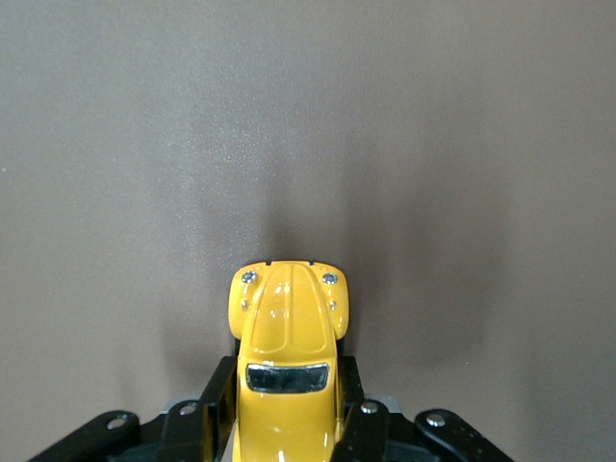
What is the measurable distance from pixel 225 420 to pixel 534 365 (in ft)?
0.448

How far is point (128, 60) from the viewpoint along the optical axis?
150 mm

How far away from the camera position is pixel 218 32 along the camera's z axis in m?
0.150

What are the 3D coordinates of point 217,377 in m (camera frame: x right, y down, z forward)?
(-0.036, 0.054, 0.141)

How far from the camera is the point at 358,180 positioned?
157 mm

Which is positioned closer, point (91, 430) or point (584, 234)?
point (91, 430)

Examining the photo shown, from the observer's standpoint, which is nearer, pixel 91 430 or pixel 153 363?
pixel 91 430

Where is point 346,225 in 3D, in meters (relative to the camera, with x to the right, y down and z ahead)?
(0.015, -0.004, 0.159)

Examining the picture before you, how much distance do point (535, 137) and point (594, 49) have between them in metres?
0.042

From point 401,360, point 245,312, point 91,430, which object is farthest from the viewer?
point 401,360

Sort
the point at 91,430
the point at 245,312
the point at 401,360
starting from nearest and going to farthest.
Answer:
1. the point at 91,430
2. the point at 245,312
3. the point at 401,360

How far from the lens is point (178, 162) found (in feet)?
0.508

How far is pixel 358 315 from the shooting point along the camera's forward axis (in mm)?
163

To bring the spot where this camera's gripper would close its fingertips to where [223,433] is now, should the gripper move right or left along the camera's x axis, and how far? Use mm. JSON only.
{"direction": "left", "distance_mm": 21}

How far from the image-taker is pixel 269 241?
15.9cm

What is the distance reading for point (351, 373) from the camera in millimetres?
142

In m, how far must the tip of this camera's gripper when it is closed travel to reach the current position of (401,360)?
0.051

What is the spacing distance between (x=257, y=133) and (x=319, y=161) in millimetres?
28

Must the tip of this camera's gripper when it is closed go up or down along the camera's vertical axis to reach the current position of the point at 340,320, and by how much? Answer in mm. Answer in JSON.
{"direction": "up", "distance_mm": 29}

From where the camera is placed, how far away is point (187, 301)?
6.33 inches

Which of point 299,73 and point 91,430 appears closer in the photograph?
point 91,430

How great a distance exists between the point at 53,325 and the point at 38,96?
96 millimetres

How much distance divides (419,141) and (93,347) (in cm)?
16.6

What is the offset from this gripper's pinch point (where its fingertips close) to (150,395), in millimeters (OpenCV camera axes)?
(-61, 9, 0)

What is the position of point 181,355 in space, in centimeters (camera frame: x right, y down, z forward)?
(-5.7, 5.3, 16.3)

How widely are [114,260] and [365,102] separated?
125 mm

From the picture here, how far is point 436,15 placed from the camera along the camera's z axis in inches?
5.97
